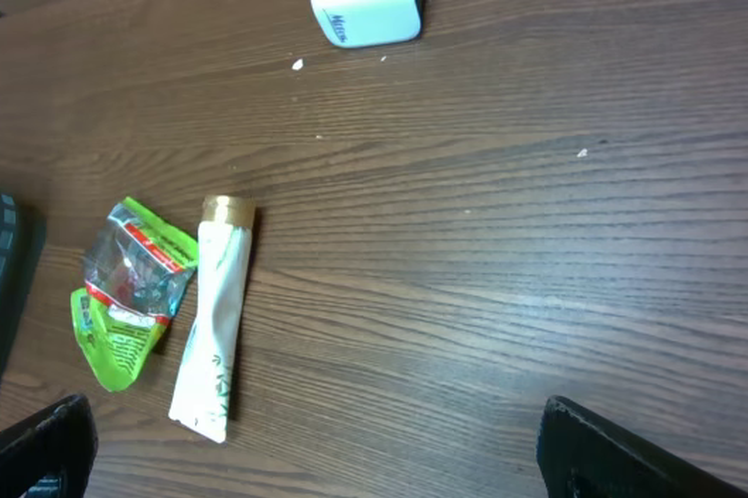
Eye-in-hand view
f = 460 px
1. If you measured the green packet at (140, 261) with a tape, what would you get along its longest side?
Around 6.1 inches.
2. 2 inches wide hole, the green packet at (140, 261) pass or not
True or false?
False.
